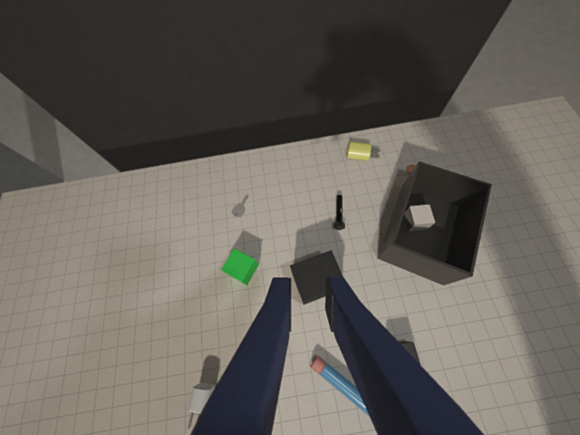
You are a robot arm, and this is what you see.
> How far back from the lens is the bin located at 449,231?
404 mm
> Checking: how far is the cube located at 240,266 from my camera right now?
369 mm
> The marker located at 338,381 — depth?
325 mm
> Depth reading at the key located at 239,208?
440 mm
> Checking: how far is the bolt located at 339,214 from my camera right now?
417 mm
